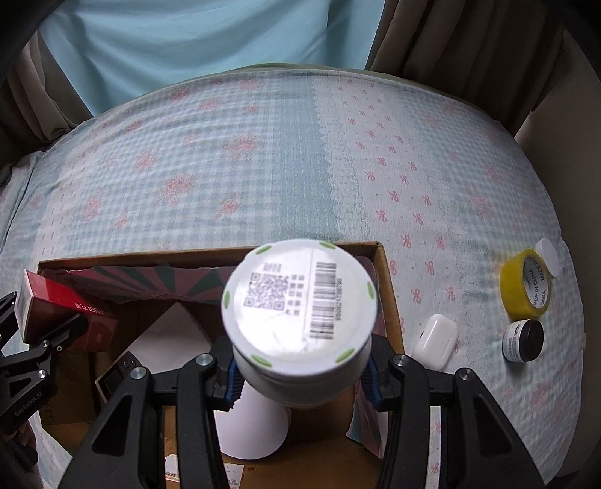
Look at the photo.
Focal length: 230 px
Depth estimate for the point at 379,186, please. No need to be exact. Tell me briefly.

27 cm from the camera.

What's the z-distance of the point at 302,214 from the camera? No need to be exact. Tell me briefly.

Estimated at 25 cm.

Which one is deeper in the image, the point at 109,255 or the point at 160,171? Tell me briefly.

It would be the point at 160,171.

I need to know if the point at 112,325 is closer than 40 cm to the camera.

Yes.

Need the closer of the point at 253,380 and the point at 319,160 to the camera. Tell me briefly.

The nearer one is the point at 253,380.

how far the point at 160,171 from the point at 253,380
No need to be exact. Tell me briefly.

It's about 32 cm.

